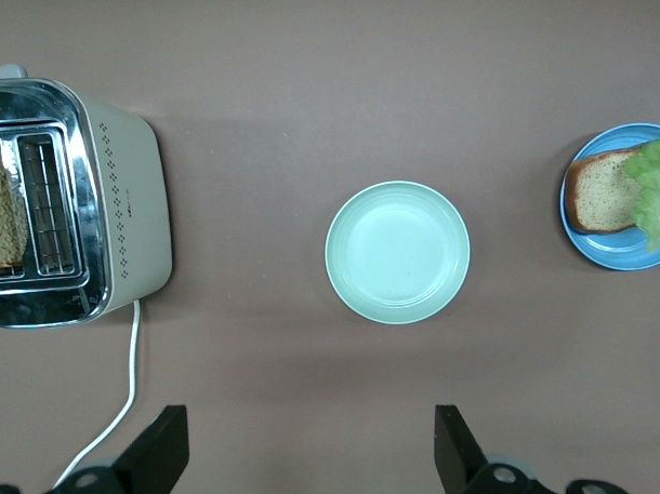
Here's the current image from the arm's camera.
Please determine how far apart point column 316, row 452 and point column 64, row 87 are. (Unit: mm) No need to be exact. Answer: My estimate is 574 millimetres.
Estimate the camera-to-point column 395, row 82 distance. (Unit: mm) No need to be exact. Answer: It's 576 millimetres away.
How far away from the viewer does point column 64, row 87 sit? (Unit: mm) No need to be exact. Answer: Depth: 421 millimetres.
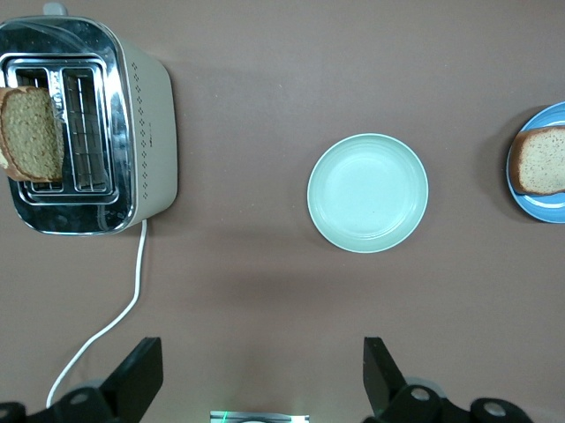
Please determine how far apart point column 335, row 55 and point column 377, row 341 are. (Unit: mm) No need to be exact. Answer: My estimate is 509 millimetres.
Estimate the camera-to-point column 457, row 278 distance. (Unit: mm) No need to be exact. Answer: It's 613 millimetres away.
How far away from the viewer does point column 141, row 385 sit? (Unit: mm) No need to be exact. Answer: Depth: 130 millimetres.
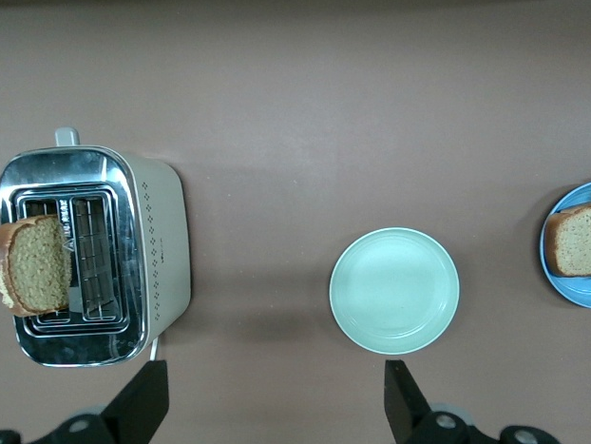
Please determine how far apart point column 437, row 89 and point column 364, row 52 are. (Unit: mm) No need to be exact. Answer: My estimate is 126 millimetres.
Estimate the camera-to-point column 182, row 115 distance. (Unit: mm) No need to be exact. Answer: It's 577 millimetres away.
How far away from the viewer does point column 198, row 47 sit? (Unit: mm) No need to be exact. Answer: Depth: 570 millimetres.
